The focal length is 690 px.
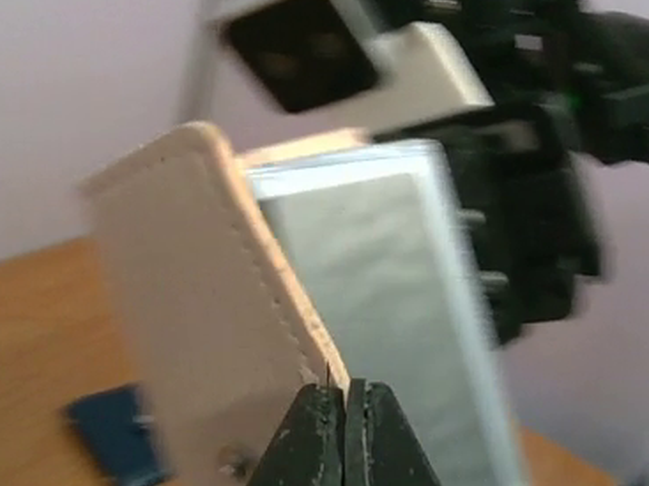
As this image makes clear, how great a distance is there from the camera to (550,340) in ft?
2.688

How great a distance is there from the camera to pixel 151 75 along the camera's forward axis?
86.8 cm

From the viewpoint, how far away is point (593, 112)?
27.1 centimetres

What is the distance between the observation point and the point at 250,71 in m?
0.203

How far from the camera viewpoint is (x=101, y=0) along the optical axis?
74.8 cm

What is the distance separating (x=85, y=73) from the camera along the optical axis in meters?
0.780

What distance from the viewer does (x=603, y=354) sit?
2.599ft

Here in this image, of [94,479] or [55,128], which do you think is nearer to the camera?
[94,479]

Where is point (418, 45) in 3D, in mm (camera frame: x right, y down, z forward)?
(27, -58, 197)

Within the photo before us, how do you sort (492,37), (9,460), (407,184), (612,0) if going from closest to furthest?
(407,184) < (492,37) < (9,460) < (612,0)

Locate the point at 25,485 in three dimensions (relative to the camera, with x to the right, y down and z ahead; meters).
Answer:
(-0.229, 0.185, 0.553)

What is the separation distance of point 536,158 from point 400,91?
1.80 inches

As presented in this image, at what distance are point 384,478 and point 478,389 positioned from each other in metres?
0.096

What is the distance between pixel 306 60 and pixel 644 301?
2.201 feet

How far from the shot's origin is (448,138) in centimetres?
20.4

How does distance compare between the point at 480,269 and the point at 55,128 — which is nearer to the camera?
the point at 480,269

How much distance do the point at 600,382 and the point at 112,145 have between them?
0.653m

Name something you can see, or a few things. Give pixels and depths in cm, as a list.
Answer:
- small dark blue wallet [115, 439]: 59.6 cm
